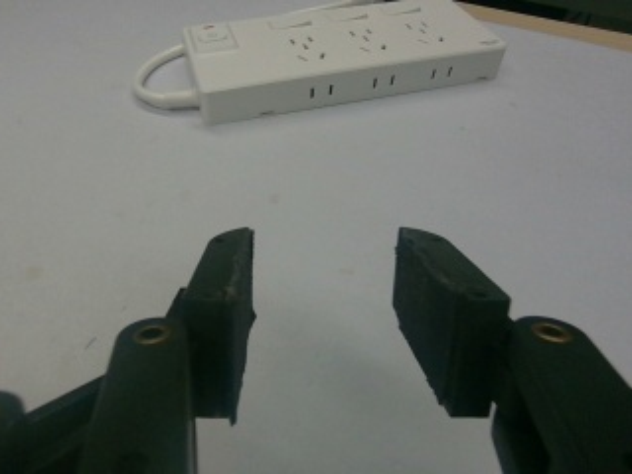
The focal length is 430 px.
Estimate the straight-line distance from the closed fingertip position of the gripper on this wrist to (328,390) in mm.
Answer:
74

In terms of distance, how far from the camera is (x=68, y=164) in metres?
0.236

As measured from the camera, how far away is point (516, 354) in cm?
6.9

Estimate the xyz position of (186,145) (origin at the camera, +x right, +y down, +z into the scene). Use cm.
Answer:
(-7.8, -5.5, 25.3)

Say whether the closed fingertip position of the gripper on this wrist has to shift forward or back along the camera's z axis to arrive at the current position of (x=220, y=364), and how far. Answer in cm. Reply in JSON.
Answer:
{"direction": "back", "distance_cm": 3.9}

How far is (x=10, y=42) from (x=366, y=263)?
1.096ft

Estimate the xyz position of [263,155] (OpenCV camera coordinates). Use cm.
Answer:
(-3.1, -4.8, 25.1)

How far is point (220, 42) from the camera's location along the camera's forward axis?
28.3 centimetres

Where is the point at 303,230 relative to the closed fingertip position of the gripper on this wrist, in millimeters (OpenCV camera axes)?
(-8, -10, 104)

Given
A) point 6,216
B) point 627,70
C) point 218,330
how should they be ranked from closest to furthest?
1. point 218,330
2. point 6,216
3. point 627,70

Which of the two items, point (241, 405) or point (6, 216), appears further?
point (6, 216)

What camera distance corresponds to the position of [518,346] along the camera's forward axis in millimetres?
70

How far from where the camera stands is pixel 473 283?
3.09 inches

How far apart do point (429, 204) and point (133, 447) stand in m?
0.207

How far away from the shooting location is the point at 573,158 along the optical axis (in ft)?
0.874

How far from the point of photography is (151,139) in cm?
25.4

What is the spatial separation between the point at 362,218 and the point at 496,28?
26.0cm

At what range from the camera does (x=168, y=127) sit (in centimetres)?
26.3

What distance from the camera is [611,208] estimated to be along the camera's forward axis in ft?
0.790

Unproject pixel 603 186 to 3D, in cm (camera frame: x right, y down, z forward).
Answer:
(16.1, -2.8, 25.2)

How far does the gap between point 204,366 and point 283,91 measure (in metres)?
0.223

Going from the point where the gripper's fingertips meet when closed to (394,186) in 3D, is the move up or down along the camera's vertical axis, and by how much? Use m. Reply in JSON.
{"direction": "up", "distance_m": 0.034}

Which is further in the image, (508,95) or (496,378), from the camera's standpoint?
(508,95)

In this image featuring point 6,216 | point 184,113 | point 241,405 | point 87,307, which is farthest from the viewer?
point 184,113

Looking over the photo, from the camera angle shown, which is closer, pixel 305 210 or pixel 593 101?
pixel 305 210

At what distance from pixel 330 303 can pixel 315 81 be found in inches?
5.88

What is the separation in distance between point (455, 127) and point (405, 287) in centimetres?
21.1
